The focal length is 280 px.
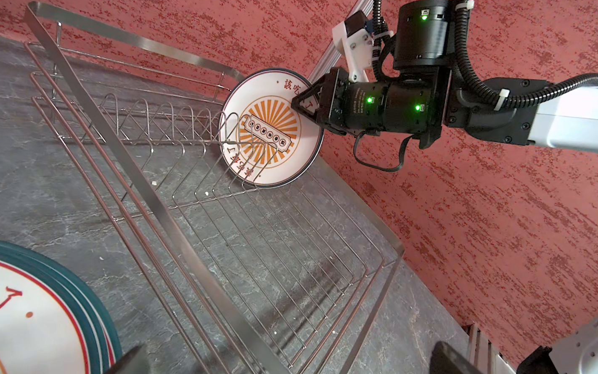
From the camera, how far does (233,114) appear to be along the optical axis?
1.566 feet

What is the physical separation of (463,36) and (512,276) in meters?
0.566

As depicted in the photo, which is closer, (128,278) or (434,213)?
(128,278)

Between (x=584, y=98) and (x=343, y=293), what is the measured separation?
1.117 feet

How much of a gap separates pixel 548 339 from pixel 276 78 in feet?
2.446

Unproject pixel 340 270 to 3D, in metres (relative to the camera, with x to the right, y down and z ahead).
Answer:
(0.070, 0.133, 0.482)

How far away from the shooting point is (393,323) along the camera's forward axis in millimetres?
468

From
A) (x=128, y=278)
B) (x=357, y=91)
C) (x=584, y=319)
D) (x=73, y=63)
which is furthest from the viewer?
(x=584, y=319)

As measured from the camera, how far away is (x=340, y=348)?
355mm

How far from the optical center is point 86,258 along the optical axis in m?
0.240

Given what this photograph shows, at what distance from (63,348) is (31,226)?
0.117 meters

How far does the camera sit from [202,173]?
1.425 ft

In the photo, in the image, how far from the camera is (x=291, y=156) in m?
0.448

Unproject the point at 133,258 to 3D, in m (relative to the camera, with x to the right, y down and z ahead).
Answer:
(-0.159, 0.065, 0.265)

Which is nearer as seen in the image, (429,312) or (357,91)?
(357,91)

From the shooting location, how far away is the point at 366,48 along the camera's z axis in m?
0.388

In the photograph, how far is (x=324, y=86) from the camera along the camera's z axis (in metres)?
0.370
